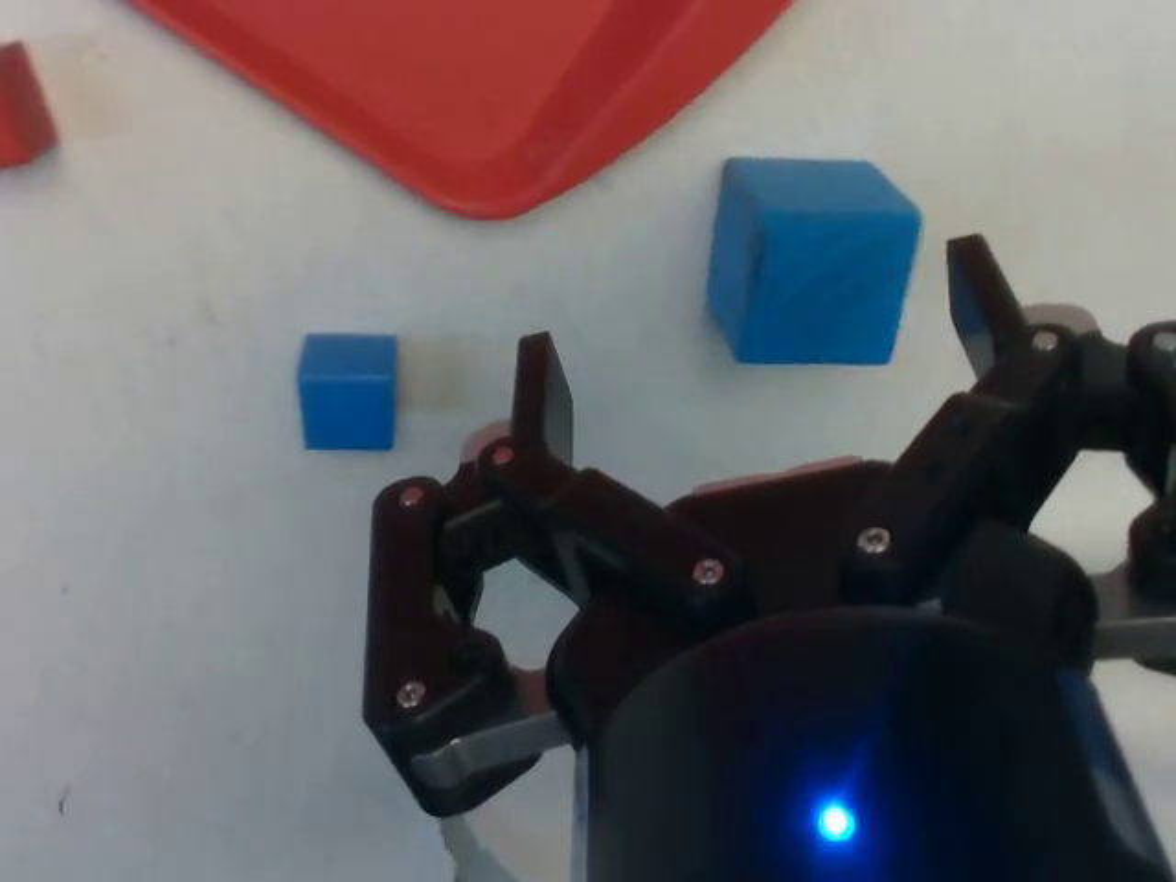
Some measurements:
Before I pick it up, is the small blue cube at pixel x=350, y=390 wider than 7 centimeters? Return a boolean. false
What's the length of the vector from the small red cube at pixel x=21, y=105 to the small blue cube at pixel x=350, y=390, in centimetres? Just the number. 11.9
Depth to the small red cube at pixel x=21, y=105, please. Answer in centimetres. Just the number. 31.1
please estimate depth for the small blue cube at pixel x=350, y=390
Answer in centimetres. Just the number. 35.3
